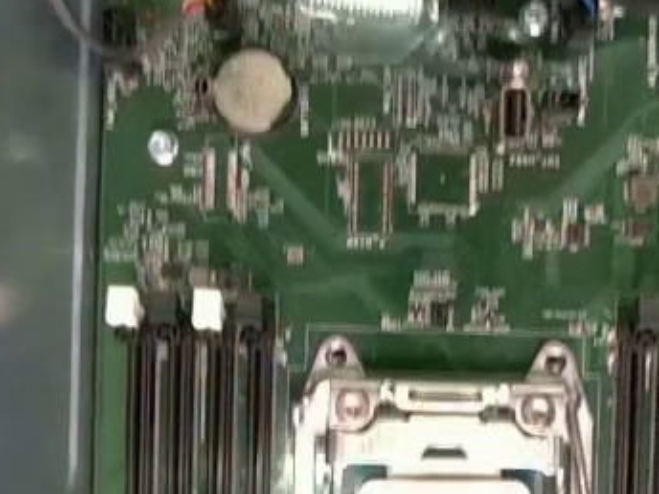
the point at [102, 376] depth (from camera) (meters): 0.20
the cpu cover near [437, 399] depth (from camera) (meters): 0.19
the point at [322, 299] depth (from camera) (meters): 0.20
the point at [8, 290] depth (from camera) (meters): 0.17
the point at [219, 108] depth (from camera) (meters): 0.19
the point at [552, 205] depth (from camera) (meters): 0.19
